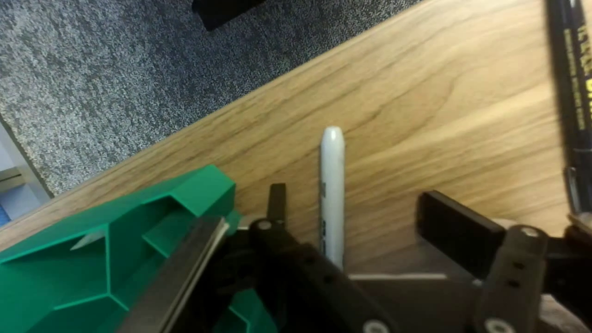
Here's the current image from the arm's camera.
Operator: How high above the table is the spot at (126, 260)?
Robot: It's 5.8 cm up.
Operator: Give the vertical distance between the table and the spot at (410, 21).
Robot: It's 0.0 cm up.
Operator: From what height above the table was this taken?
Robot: It's 16.5 cm up.
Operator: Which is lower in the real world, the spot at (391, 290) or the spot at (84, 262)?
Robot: The spot at (84, 262) is lower.
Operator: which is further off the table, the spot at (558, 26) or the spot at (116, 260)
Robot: It's the spot at (116, 260).
